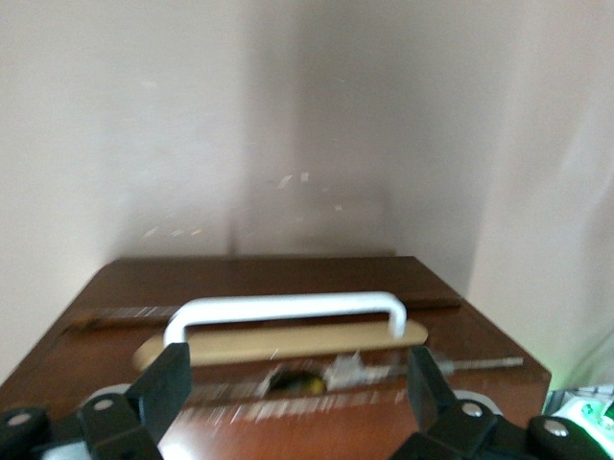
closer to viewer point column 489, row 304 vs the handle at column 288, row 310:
handle at column 288, row 310
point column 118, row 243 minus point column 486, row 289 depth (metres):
-0.11
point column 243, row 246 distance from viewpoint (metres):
0.40
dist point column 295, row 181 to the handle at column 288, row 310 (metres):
0.17
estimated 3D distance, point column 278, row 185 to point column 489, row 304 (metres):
0.32
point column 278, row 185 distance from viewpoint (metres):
0.38
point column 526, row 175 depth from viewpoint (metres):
0.43
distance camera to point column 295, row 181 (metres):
0.38
